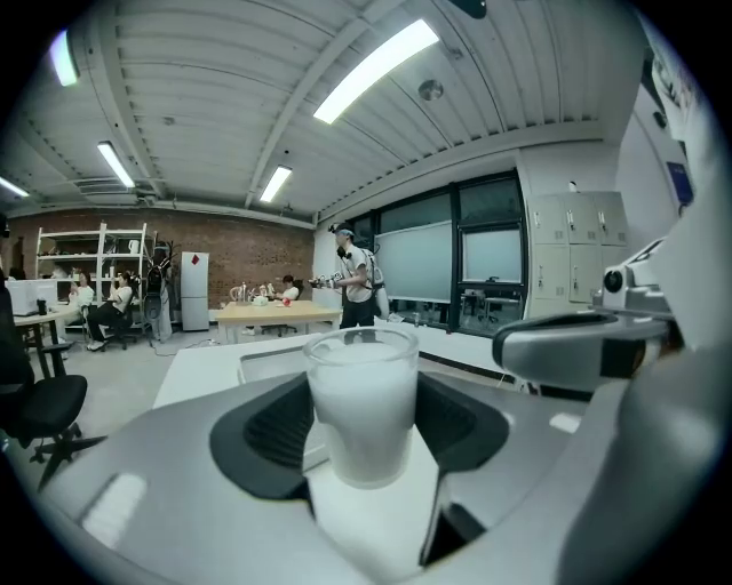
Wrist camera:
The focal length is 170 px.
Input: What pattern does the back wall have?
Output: brickwork
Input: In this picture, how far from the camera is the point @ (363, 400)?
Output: 0.13 meters
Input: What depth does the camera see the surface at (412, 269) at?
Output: 2.43 meters
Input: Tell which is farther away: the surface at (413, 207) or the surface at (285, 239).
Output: The surface at (285, 239)
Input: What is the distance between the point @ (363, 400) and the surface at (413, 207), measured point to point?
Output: 2.78 meters
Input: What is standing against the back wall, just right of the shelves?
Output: a refrigerator
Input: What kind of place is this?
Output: It's an indoor workshop or office with desks, chairs and people working.
